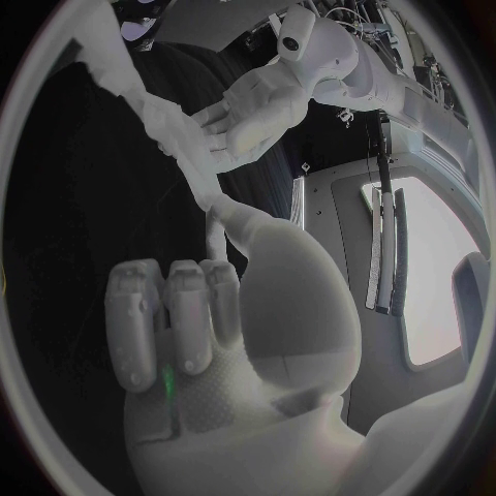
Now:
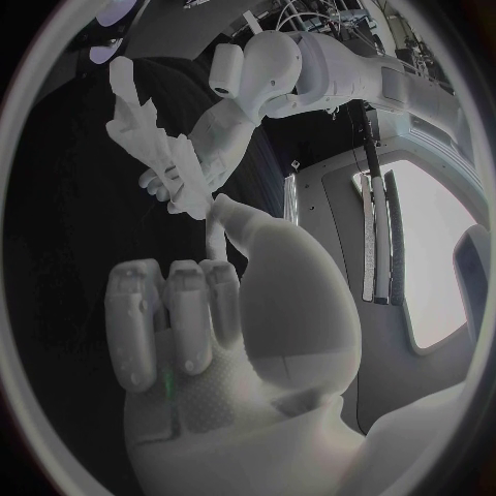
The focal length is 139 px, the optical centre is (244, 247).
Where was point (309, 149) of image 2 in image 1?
[320, 153]
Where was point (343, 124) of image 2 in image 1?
[357, 133]
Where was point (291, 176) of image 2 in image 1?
[301, 178]
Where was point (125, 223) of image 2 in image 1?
[140, 207]
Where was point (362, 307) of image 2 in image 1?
[364, 313]
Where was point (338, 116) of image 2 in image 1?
[352, 124]
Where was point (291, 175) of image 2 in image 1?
[301, 177]
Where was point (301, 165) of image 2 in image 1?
[311, 169]
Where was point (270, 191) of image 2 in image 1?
[279, 191]
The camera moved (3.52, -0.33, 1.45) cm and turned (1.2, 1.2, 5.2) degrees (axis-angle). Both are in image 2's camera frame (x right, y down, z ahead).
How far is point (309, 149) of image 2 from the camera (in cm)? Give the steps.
In image 1: (320, 153)
Lens distortion: too large to triangulate
Depth by eye: about 235.6 cm
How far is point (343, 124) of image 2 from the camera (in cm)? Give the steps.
In image 1: (357, 133)
Lens distortion: too large to triangulate
Depth by eye: about 179.2 cm
